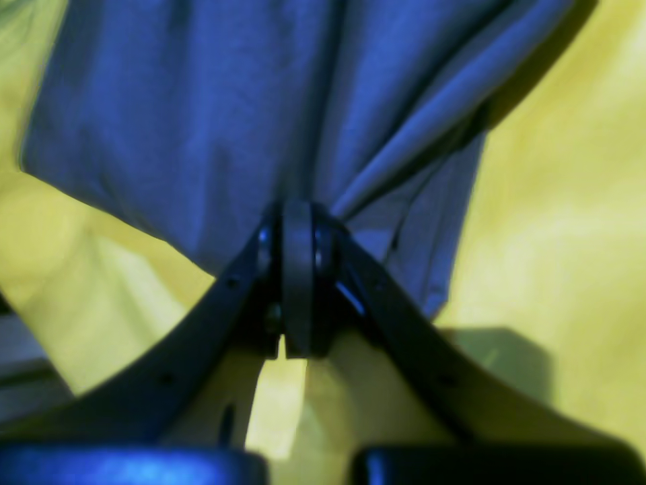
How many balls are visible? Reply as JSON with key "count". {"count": 0}
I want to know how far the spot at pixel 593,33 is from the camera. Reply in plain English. 136 mm or so.
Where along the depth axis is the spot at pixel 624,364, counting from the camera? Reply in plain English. Roughly 127 mm from the viewpoint.
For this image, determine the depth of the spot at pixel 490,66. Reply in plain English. About 130 mm from the camera.
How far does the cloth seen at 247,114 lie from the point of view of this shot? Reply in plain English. Around 156 mm.
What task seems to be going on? Handling or folding fabric
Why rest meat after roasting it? Resting lets the juices settle so that less is lost when the meat is cut.
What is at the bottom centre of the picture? A dark gripper
